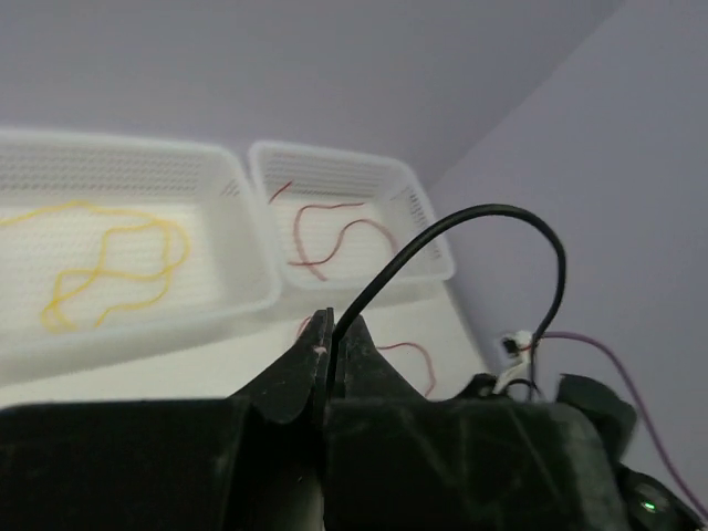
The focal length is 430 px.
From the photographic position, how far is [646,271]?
2.156 ft

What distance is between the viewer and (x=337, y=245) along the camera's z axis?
0.801 m

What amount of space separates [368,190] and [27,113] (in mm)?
556

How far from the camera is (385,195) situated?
0.882m

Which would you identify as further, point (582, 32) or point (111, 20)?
point (582, 32)

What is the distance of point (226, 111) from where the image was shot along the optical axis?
595 millimetres

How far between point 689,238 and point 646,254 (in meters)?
0.058

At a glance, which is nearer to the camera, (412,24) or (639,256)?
(412,24)

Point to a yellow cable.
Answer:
(111, 260)

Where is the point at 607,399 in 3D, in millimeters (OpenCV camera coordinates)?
(239, 122, 409)

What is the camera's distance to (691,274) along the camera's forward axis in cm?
61.5

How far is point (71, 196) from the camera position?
57.4 centimetres

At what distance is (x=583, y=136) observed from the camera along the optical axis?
71.3cm

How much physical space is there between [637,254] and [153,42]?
72.3 cm

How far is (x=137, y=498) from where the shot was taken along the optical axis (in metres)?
0.030

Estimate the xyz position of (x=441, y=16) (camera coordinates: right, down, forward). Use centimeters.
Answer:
(11.3, -34.2, 57.4)

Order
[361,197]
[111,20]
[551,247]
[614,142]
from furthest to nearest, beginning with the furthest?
1. [361,197]
2. [551,247]
3. [614,142]
4. [111,20]

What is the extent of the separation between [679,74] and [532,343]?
0.456 m
